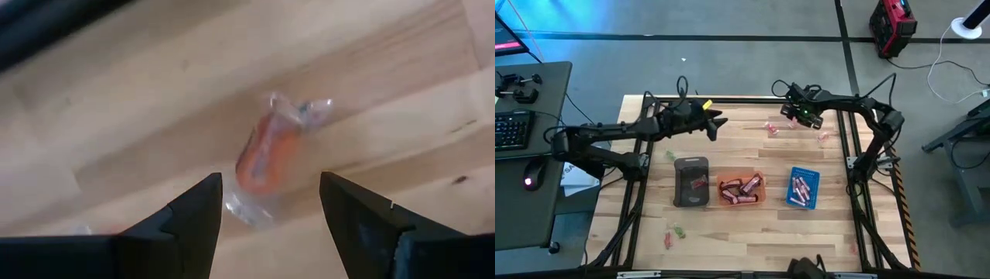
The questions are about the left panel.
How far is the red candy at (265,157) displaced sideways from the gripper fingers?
Left by 0.3 cm.

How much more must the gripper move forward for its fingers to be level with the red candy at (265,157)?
3.0 cm.

